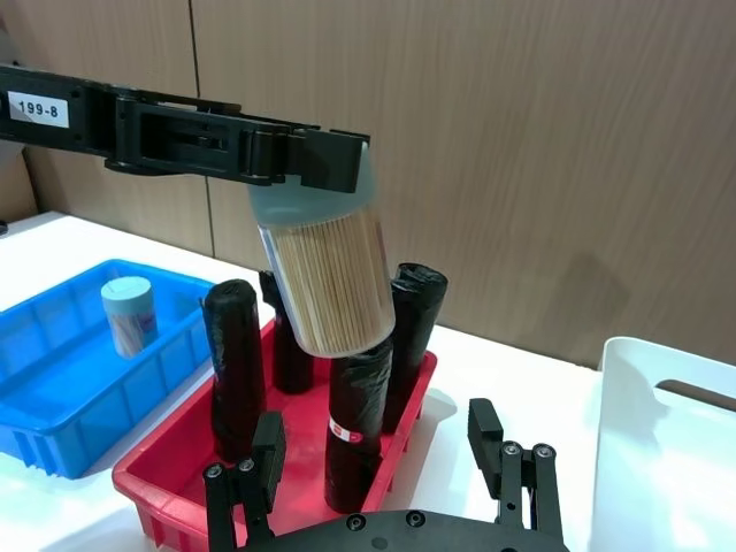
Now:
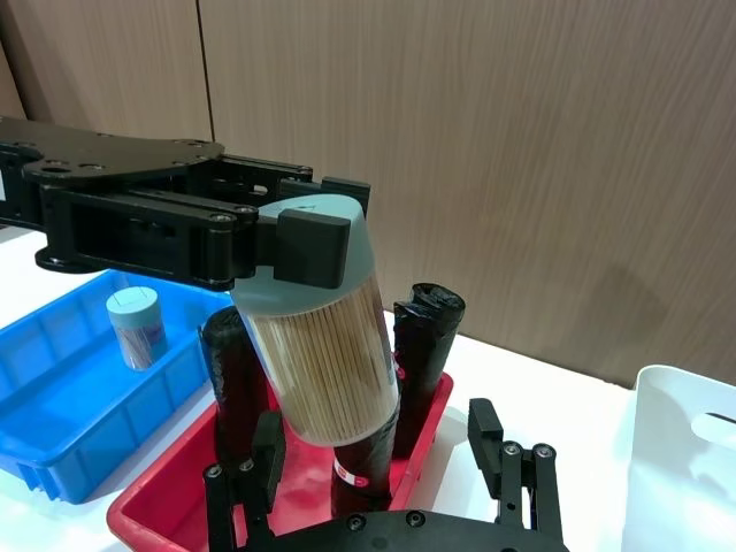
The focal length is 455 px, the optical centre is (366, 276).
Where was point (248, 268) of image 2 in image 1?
[281, 174]
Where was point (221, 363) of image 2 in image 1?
[222, 330]
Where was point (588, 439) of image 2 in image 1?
[562, 415]
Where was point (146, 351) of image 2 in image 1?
[139, 339]
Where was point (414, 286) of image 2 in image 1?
[400, 266]
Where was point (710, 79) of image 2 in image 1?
[656, 83]
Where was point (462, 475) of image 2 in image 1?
[446, 447]
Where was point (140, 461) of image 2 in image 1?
[136, 440]
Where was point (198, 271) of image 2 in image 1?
[244, 169]
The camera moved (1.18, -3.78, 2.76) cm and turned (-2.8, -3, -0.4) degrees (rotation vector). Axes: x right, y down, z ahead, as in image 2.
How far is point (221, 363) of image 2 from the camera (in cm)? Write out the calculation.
Same point in image 1: (222, 330)
Lens distortion: small
Without the rotation = (222, 330) rotated by (2.8, 3, 0.4) degrees = (248, 306)
Disparity in y = 306 − 363 = -57 px
Pixels from centre = 306 − 276 = 30 px
Depth = (focal length × move down − pixels from centre × move ahead) / disparity = (455 × (-3.78) − 30 × 2.76) / (-57) = (-1719.9 − 82.8) / (-57) = -1802.7 / (-57) = 31.6 cm
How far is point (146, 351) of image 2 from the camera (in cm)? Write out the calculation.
Same point in image 1: (139, 339)
Lens distortion: small
Without the rotation = (139, 339) rotated by (2.8, 3, 0.4) degrees = (169, 314)
Disparity in y = 314 − 351 = -37 px
Pixels from centre = 314 − 276 = 38 px
Depth = (focal length × move down − pixels from centre × move ahead) / disparity = (455 × (-3.78) − 38 × 2.76) / (-37) = (-1719.9 − 104.88) / (-37) = -1824.78 / (-37) = 49.3 cm
